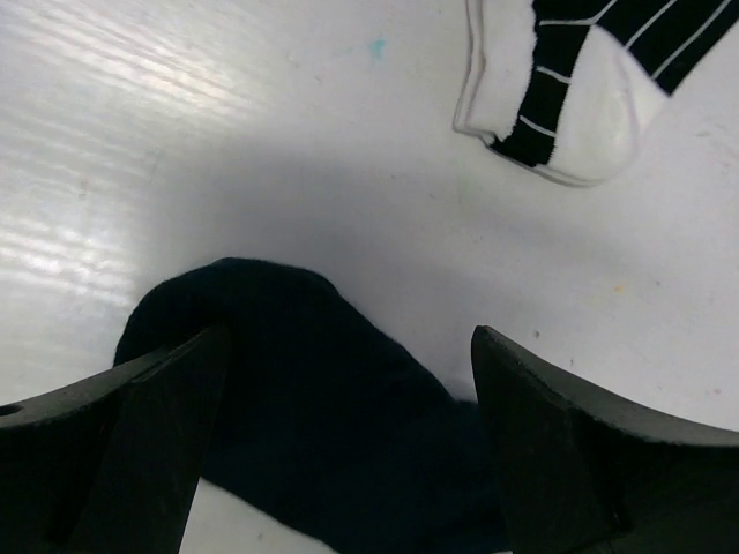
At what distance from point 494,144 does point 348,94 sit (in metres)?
0.055

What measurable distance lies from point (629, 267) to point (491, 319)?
2.72 inches

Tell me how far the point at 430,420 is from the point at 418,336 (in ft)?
0.113

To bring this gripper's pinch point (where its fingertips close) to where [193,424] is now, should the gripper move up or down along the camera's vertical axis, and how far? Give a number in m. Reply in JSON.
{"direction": "down", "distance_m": 0.020}

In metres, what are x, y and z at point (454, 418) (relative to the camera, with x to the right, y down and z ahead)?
(0.035, 0.056, 0.184)

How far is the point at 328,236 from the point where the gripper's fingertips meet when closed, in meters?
0.035

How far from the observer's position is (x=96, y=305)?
0.145 m

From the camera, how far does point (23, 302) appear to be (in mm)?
139

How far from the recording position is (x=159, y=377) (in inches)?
3.90

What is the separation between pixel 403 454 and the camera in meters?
0.181

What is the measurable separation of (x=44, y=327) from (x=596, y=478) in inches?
6.18

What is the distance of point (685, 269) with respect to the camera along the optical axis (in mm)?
206

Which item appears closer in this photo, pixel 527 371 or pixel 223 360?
pixel 527 371

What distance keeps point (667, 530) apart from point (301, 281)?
12.1 cm

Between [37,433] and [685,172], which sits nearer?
[37,433]

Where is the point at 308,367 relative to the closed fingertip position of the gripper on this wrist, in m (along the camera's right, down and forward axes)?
(-0.015, 0.014, 0.014)

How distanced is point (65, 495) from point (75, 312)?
9.0 cm

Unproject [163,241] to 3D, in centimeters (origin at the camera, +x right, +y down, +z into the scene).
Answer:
(-6.6, -1.2, 14.5)

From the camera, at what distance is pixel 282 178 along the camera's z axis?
0.149 metres

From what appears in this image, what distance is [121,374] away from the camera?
0.316 feet

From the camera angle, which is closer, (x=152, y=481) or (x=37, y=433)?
(x=37, y=433)

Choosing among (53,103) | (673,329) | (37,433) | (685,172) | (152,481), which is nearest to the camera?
(37,433)

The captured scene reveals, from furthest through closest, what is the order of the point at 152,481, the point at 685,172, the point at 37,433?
1. the point at 685,172
2. the point at 152,481
3. the point at 37,433

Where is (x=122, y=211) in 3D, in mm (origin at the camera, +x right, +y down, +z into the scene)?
(-76, -21, 140)

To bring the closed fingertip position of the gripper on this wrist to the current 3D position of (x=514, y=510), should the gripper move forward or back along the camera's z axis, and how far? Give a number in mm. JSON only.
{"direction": "back", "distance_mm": 44}

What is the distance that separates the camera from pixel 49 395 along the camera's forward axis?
86 millimetres

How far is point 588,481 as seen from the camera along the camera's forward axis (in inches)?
2.75
